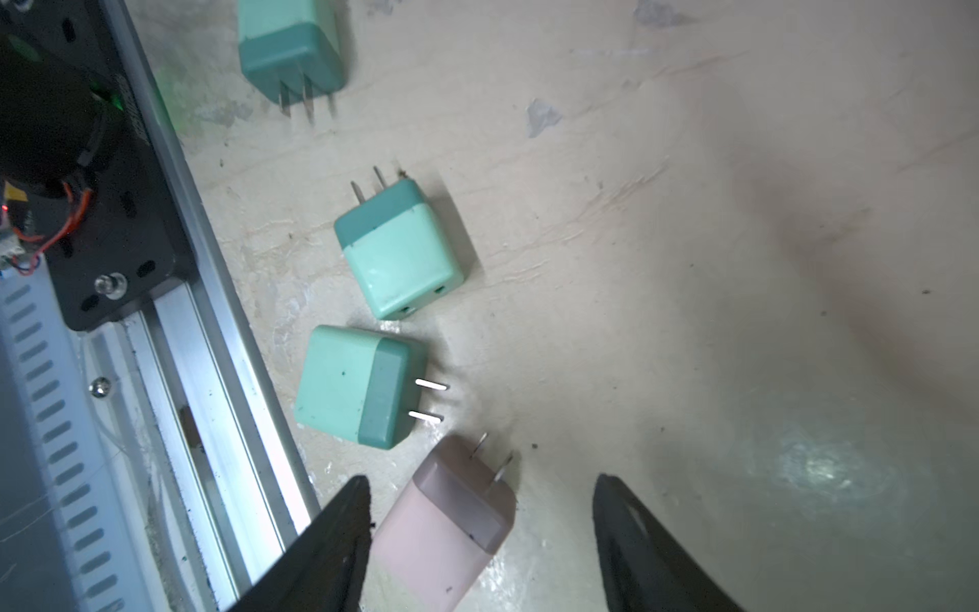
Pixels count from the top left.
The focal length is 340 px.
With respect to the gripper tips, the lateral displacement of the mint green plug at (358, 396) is 5.2cm left.
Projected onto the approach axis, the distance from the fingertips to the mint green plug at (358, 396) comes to 4.6cm.
